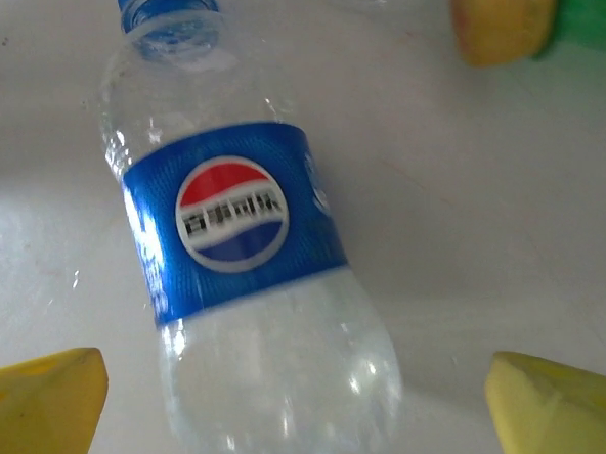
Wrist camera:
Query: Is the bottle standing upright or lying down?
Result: Lying down
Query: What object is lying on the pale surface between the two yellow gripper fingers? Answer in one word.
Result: Bottle
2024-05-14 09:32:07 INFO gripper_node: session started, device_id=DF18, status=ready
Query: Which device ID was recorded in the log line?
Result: DF18
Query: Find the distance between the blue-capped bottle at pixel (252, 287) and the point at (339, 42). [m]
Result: The direct distance between the blue-capped bottle at pixel (252, 287) and the point at (339, 42) works out to 0.096 metres.
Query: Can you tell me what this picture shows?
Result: A clear plastic Pepsi bottle with a blue label lies on a pale surface, with yellow gripper fingers at the lower corners and a blurry yellow and green object at the upper right.
